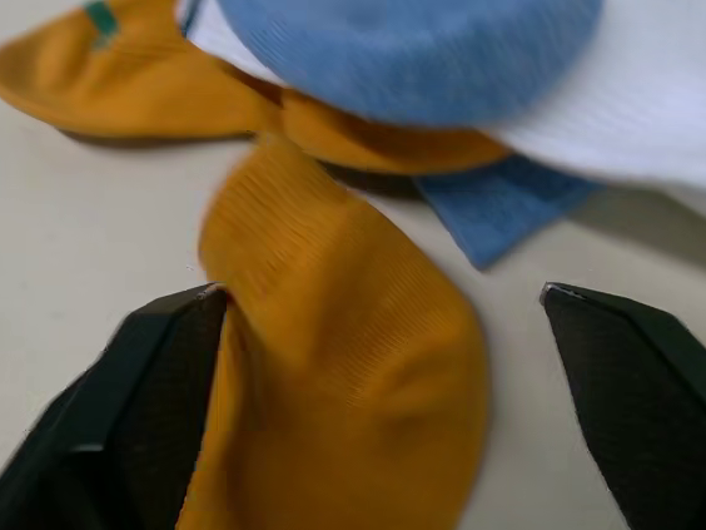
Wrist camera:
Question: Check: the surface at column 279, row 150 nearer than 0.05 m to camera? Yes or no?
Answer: no

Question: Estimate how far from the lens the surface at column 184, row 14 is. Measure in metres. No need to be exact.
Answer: 0.15

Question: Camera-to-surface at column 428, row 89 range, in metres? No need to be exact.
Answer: 0.10

